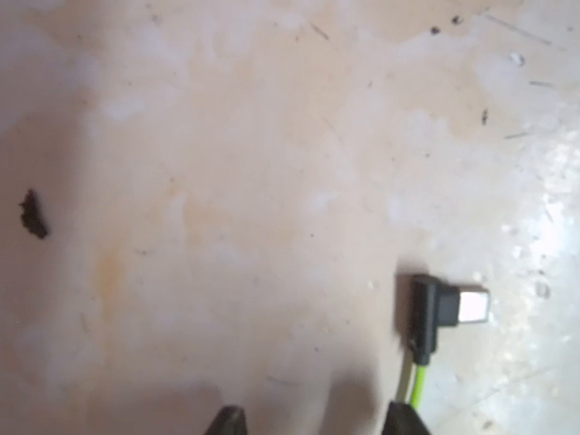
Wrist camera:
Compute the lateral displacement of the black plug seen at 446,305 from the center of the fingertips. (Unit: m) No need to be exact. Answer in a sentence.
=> The TCP must translate sideways to align with the black plug seen at 446,305, by 0.03m to the right.
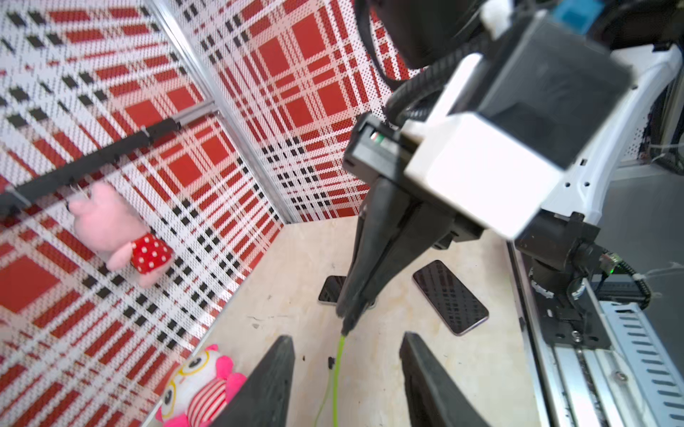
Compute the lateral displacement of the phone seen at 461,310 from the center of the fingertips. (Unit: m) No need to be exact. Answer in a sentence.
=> The TCP must translate sideways to align with the phone seen at 461,310, by 0.21m to the right.
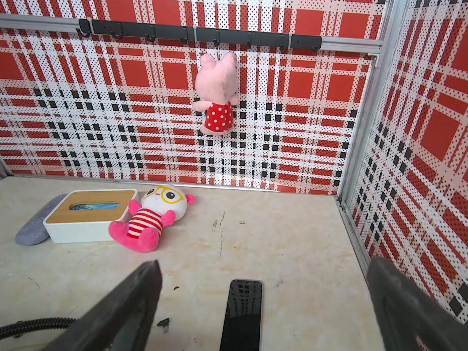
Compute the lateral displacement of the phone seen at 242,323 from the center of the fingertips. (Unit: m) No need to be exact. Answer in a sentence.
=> The TCP must translate sideways to align with the phone seen at 242,323, by 0.04m to the left.
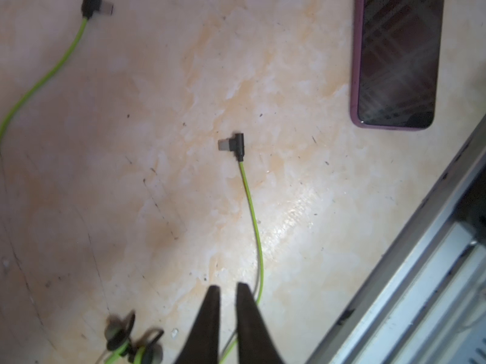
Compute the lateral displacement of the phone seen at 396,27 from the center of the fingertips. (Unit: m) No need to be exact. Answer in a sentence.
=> The TCP must translate sideways to align with the phone seen at 396,27, by 0.14m to the right.
